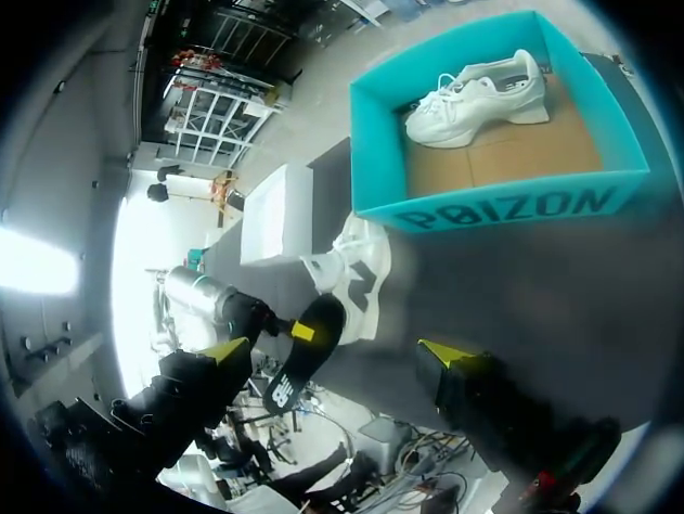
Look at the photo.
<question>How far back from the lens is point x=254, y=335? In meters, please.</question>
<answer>0.41 meters or so.</answer>
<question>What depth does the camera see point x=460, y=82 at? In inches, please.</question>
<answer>Its depth is about 10 inches.</answer>
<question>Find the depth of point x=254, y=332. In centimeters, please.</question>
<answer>Approximately 41 centimeters.</answer>
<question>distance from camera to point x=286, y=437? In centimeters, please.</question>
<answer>About 224 centimeters from the camera.</answer>
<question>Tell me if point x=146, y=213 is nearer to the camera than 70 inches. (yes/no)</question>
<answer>No.</answer>
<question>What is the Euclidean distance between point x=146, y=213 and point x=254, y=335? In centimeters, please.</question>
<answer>It comes to 475 centimeters.</answer>
